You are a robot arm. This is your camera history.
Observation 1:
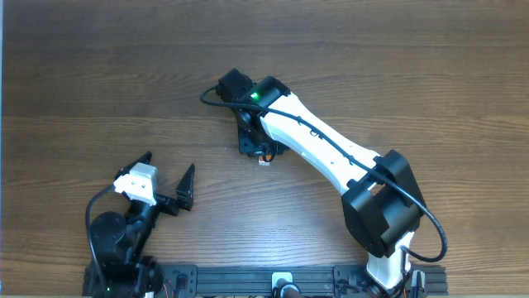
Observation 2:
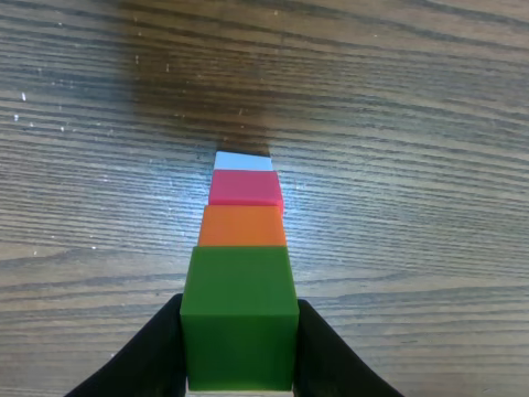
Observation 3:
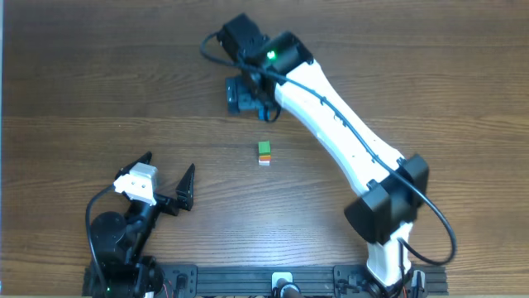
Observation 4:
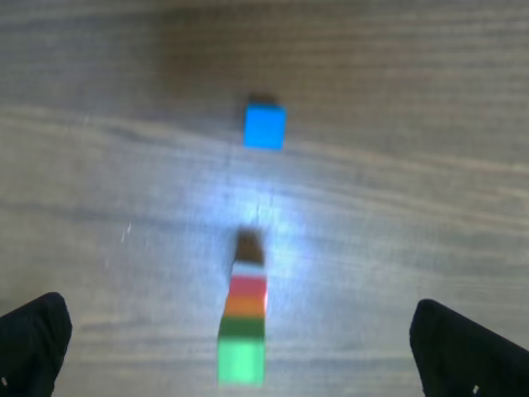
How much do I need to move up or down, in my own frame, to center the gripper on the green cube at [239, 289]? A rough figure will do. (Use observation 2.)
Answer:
To line the gripper up with the green cube at [239, 289] in its own frame, it must move 2 cm up.
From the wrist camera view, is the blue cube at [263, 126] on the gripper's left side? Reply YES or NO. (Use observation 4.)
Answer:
NO
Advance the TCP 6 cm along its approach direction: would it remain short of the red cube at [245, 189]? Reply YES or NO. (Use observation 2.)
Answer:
NO
